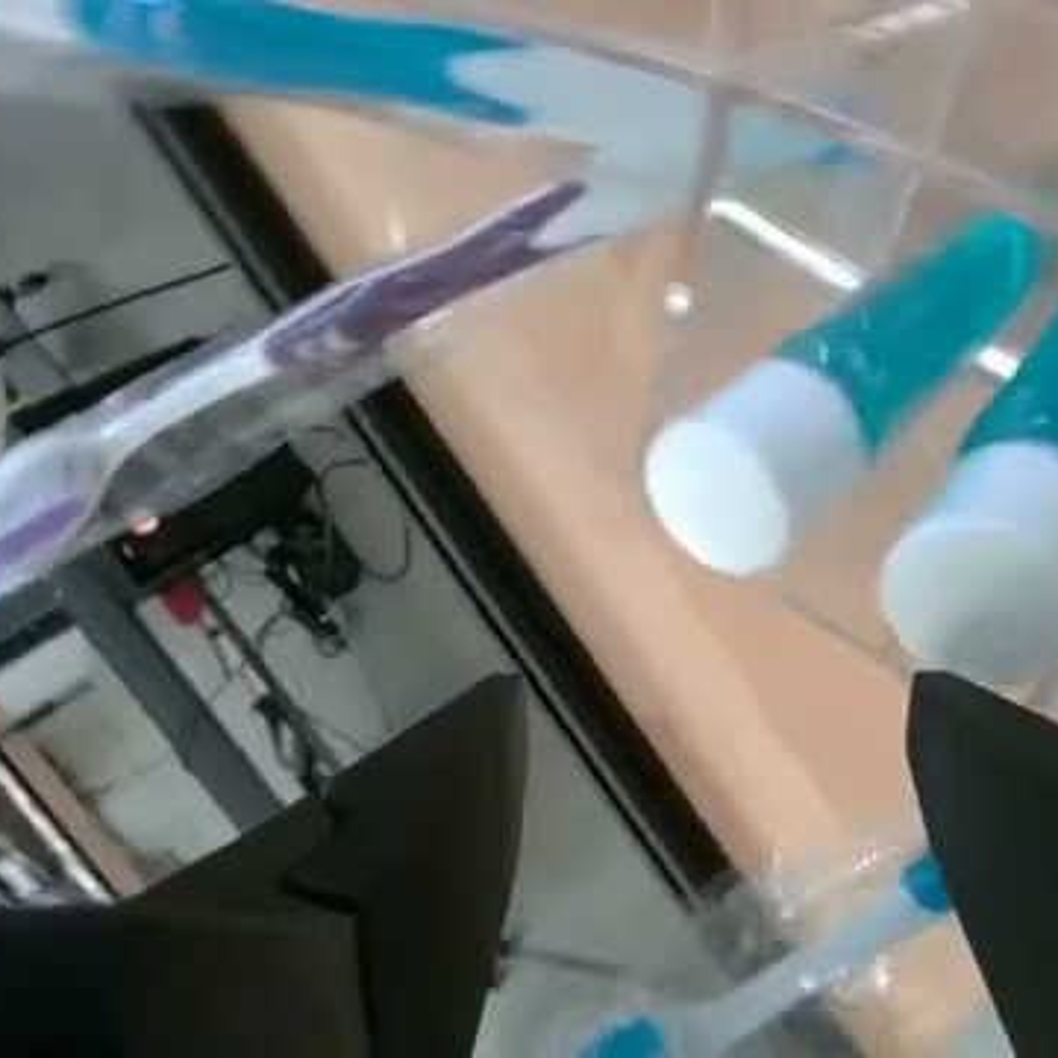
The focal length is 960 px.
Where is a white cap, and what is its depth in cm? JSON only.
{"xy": [756, 459], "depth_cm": 11.2}
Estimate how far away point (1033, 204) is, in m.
0.163
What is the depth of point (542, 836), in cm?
256.5
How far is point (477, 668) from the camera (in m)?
2.302
